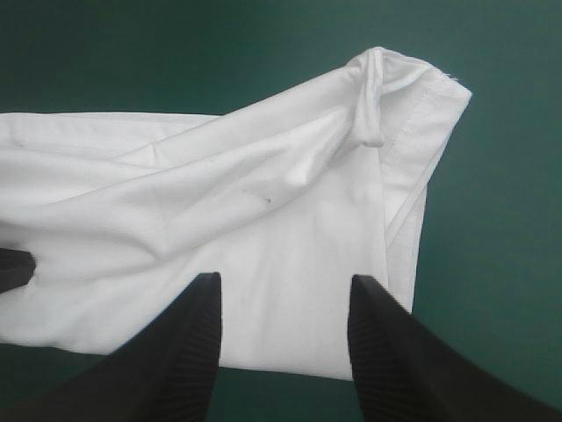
[INFO] forward distance from fingertips along the gripper's pointing direction to the cloth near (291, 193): 149 millimetres
[INFO] the cloth lateral offset from the fingertips: Right: 6 millimetres
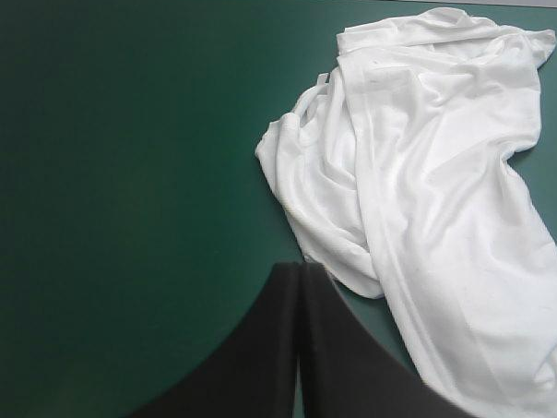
[INFO] forward distance from fingertips along the gripper's pointing direction to the cloth near (392, 180): 346 millimetres
[INFO] the cloth near (392, 180) lateral offset from the fingertips: Right: 101 millimetres
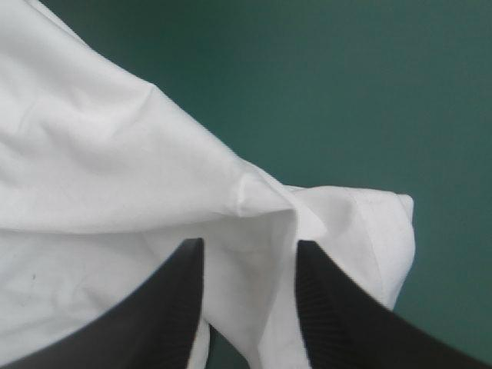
[INFO] forward distance from fingertips along the gripper's pointing direction to the cloth near (113, 177): 73 millimetres
[INFO] the cloth near (113, 177) lateral offset from the fingertips: Left: 68 millimetres
